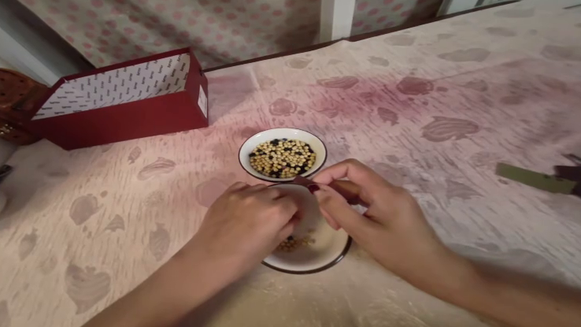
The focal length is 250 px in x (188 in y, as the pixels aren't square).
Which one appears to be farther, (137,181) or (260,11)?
(260,11)

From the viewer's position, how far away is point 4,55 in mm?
385

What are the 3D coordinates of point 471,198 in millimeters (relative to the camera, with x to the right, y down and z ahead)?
(184, 44, 342)

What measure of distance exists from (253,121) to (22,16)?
823 millimetres

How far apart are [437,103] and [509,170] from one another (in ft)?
0.483

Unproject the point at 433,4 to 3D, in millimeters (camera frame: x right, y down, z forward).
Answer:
(360, -546, 689)

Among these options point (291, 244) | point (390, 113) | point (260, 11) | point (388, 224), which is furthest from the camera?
point (260, 11)

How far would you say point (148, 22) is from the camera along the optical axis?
0.505 meters

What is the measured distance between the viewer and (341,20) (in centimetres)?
55.6

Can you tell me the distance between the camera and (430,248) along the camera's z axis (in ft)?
0.723

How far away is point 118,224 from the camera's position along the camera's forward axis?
32.2 centimetres

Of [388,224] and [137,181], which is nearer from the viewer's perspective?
[388,224]

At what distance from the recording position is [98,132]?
38.6cm

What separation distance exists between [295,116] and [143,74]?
14.44 inches

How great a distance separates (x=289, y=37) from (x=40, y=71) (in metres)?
0.701

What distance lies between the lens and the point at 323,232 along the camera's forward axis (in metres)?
0.311

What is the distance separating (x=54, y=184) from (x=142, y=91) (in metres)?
0.329

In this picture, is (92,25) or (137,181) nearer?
(137,181)

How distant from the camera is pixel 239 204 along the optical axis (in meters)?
0.236

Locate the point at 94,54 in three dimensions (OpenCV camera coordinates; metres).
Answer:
(-0.548, -0.414, 0.535)

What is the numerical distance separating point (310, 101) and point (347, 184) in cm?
26.8

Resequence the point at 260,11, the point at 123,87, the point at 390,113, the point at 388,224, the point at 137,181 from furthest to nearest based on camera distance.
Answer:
the point at 260,11, the point at 123,87, the point at 390,113, the point at 137,181, the point at 388,224

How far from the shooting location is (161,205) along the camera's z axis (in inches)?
13.29
